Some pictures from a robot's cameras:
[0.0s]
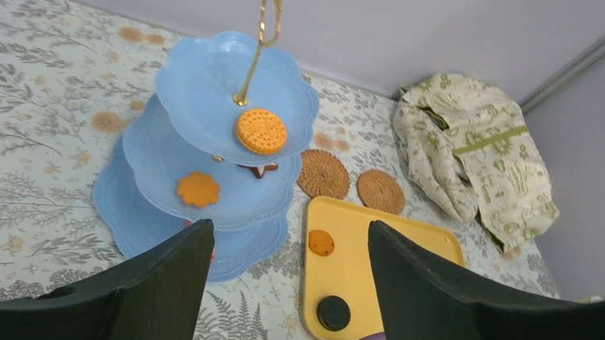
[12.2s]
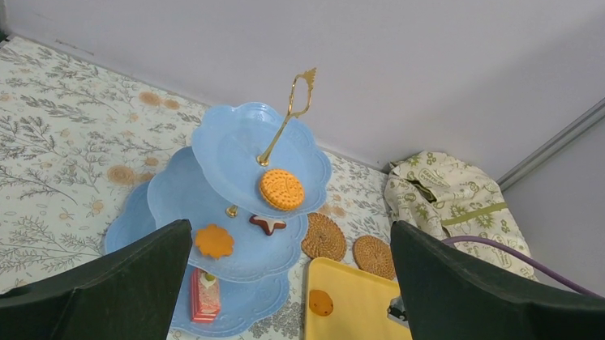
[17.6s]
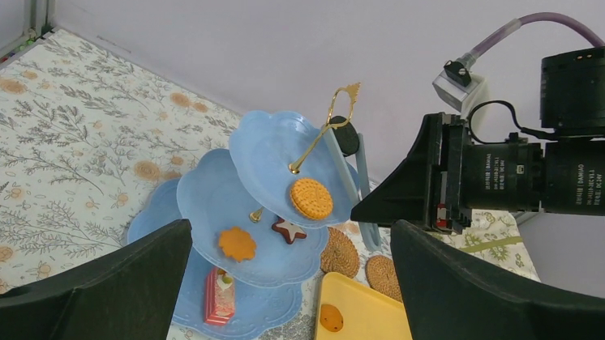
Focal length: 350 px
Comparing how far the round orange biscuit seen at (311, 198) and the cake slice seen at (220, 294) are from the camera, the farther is the cake slice.
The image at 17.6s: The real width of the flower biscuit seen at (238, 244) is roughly 4 centimetres.
